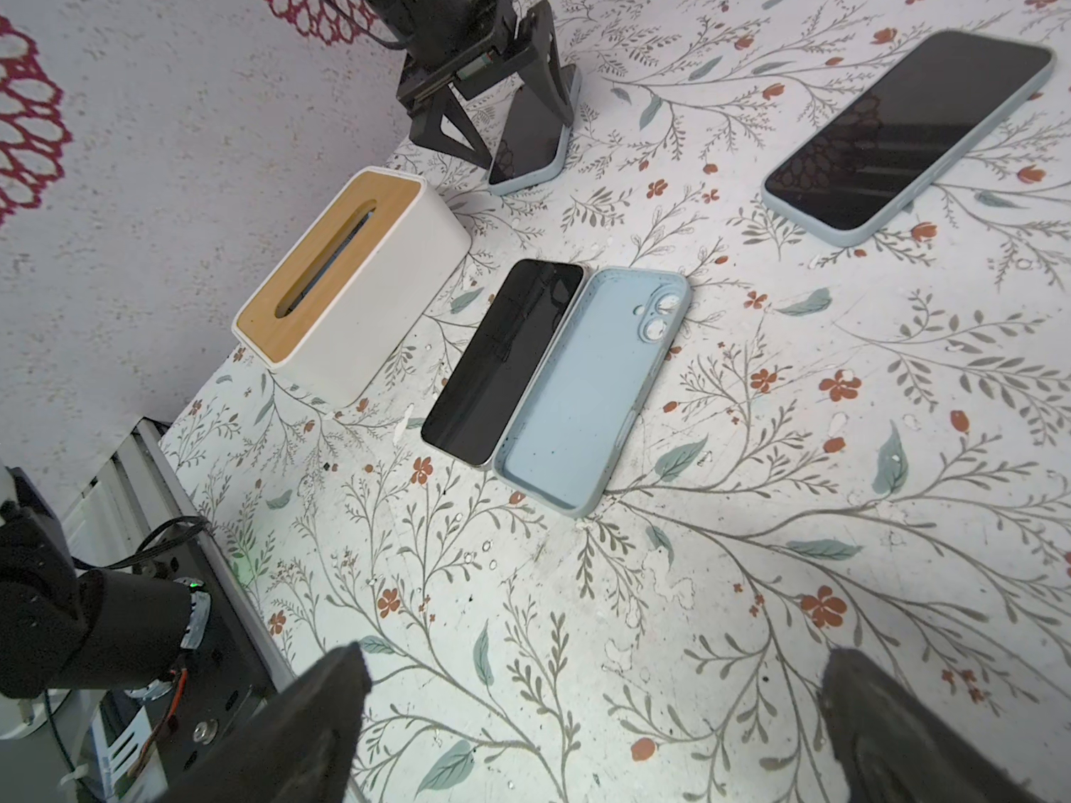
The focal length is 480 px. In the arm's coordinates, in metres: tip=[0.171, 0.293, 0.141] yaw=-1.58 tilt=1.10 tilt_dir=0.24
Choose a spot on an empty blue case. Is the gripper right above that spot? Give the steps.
Empty blue case: pixel (586, 389)
Where the gripper would land: (736, 712)
Error right in the image ≈ -0.064 m
Error up in the image ≈ 0.160 m
Image right, in the arm's axes = (cos(yaw), sin(yaw)) = (cos(-1.58), sin(-1.58)) = (-0.009, -1.000)
Image up, in the arm's axes = (-sin(yaw), cos(yaw)) = (1.000, -0.009)
Move = error right · image right + error up · image up = -0.064 · (-0.009, -1.000) + 0.160 · (1.000, -0.009) = (0.161, 0.063) m
New position = tip + move = (0.171, 0.293) + (0.161, 0.063) = (0.332, 0.356) m
Length of the move = √(0.161² + 0.063²) = 0.173 m
Lined up (within 0.02 m)? 0.173 ≥ 0.02, so no
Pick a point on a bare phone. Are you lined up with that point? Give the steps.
Bare phone: pixel (502, 359)
Where the gripper would land: (736, 712)
Error right in the image ≈ -0.125 m
Error up in the image ≈ 0.194 m
Image right, in the arm's axes = (cos(yaw), sin(yaw)) = (cos(-1.58), sin(-1.58)) = (-0.009, -1.000)
Image up, in the arm's axes = (-sin(yaw), cos(yaw)) = (1.000, -0.009)
Move = error right · image right + error up · image up = -0.125 · (-0.009, -1.000) + 0.194 · (1.000, -0.009) = (0.195, 0.123) m
New position = tip + move = (0.171, 0.293) + (0.195, 0.123) = (0.366, 0.416) m
Length of the move = √(0.195² + 0.123²) = 0.231 m
Lined up (within 0.02 m)? 0.231 ≥ 0.02, so no
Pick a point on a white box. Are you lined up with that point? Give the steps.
White box: pixel (364, 314)
Where the gripper would land: (736, 712)
Error right in the image ≈ -0.235 m
Error up in the image ≈ 0.247 m
Image right, in the arm's axes = (cos(yaw), sin(yaw)) = (cos(-1.58), sin(-1.58)) = (-0.009, -1.000)
Image up, in the arm's axes = (-sin(yaw), cos(yaw)) = (1.000, -0.009)
Move = error right · image right + error up · image up = -0.235 · (-0.009, -1.000) + 0.247 · (1.000, -0.009) = (0.249, 0.233) m
New position = tip + move = (0.171, 0.293) + (0.249, 0.233) = (0.420, 0.526) m
Length of the move = √(0.249² + 0.233²) = 0.341 m
Lined up (within 0.02 m)? 0.341 ≥ 0.02, so no
